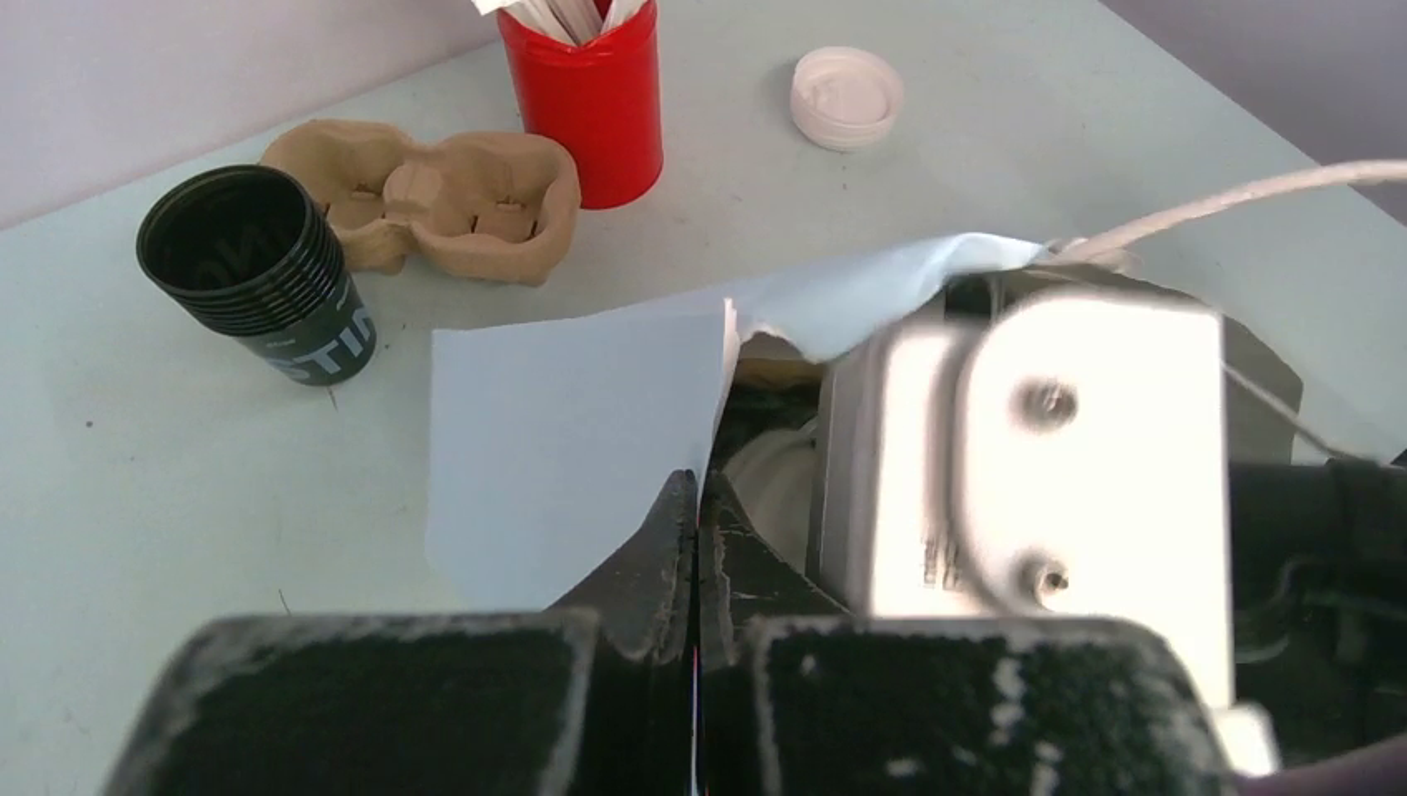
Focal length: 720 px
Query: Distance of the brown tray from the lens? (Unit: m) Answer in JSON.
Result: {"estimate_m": 0.492}
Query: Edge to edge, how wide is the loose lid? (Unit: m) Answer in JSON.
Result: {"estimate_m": 0.094}
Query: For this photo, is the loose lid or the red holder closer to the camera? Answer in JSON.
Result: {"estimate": "red holder"}
